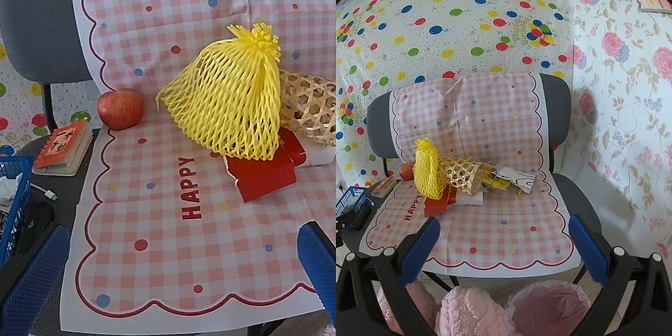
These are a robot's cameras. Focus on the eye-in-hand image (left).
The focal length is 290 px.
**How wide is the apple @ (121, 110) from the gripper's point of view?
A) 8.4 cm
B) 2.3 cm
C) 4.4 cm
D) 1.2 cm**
A) 8.4 cm

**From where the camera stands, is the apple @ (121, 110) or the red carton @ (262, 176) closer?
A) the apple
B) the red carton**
B) the red carton

